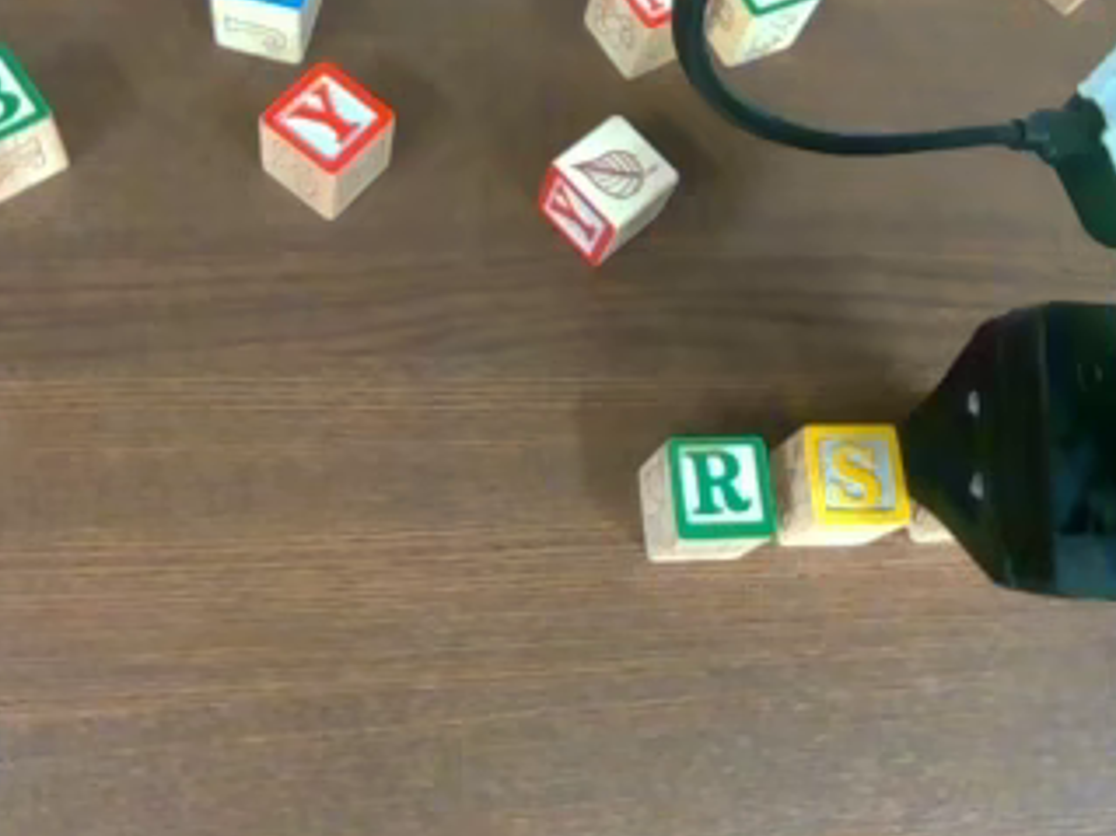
Question: For a two-finger grasp, how wide is the red-edged block at <323, 127>? Roughly is fine.
Answer: 4 centimeters

Question: please estimate depth for the red-edged block at <323, 127>
1. 34 centimeters
2. 70 centimeters
3. 49 centimeters
Answer: 1. 34 centimeters

